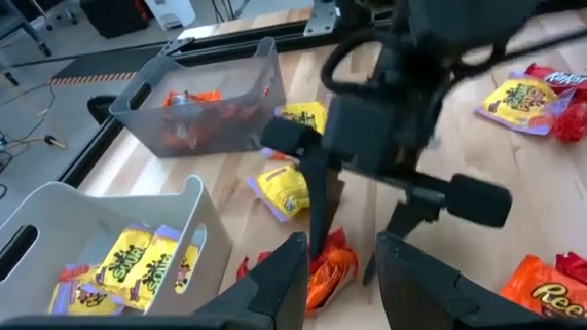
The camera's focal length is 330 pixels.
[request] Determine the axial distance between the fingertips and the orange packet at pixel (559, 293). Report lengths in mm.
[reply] 81 mm
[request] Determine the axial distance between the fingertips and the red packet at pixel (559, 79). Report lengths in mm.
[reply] 272 mm
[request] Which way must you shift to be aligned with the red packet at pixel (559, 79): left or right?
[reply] Right
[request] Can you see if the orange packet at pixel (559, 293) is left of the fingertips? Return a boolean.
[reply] False
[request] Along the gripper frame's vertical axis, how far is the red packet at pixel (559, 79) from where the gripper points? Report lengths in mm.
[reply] Up: 44 mm
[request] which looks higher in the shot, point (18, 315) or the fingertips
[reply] The fingertips
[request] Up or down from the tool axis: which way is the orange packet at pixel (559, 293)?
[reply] Down
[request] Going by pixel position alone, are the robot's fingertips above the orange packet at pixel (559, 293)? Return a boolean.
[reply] True
